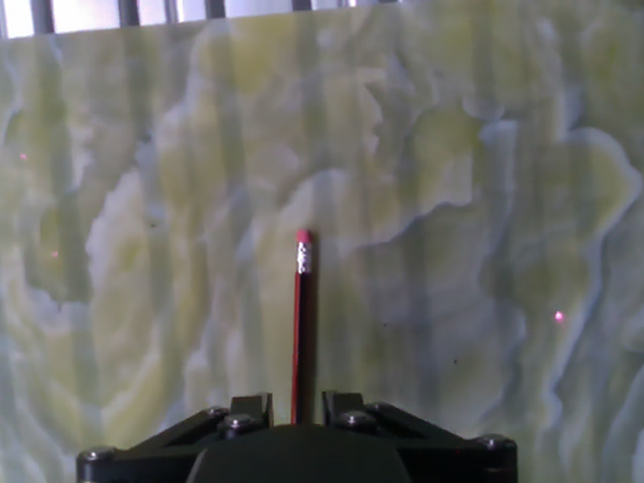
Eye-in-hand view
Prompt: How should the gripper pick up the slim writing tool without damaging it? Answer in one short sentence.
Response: Close the jaws gently around the middle of its shaft and lift it straight up.

Prompt: Find the real distance, not the image one, between the surface at column 231, row 207 and the pencil located at column 303, row 322.
Response: Around 6.4 cm.

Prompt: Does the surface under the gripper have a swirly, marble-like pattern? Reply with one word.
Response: Yes

Prompt: Tell me the distance from the camera to the surface at column 413, row 168.
Response: I'd say 28.3 cm.

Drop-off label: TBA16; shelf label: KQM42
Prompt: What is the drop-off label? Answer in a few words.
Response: TBA16

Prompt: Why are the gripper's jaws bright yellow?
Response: They're actually black.

Prompt: How much distance lies between the surface at column 281, row 130 and the surface at column 85, row 361, point to point?
Response: Best guess: 14.2 cm.

